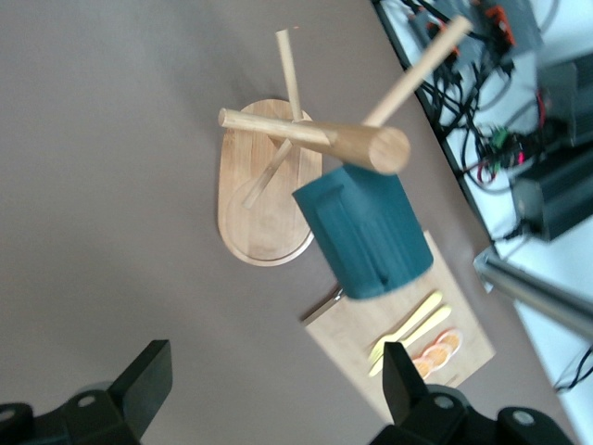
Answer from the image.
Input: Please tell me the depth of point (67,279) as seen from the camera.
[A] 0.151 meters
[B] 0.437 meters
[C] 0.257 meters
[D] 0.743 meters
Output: B
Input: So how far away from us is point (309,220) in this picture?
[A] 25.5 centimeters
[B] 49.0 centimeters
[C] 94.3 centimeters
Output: A
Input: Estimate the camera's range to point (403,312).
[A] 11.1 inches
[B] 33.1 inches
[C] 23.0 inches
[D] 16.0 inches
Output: C
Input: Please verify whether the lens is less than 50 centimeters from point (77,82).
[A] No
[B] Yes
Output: B
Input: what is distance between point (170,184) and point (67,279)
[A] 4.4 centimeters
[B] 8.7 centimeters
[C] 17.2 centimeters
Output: C
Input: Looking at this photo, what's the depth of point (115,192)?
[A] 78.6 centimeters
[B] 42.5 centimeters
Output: B
